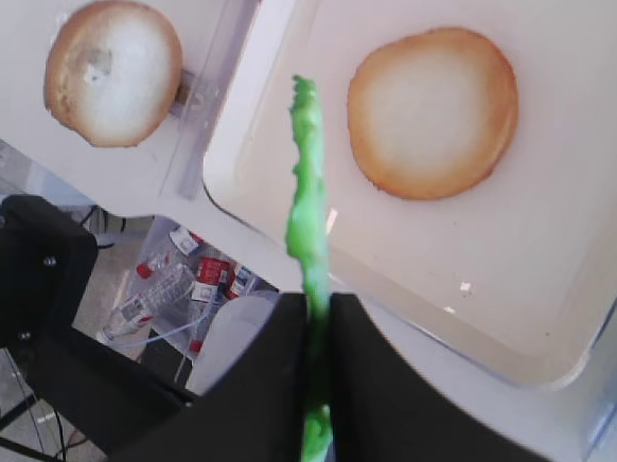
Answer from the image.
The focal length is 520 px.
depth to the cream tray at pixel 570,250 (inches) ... 11.0
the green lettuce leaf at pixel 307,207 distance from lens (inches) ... 4.7
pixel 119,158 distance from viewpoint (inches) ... 16.7
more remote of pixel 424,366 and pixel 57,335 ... pixel 57,335
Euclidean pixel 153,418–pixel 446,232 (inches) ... 10.7
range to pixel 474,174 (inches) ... 11.2
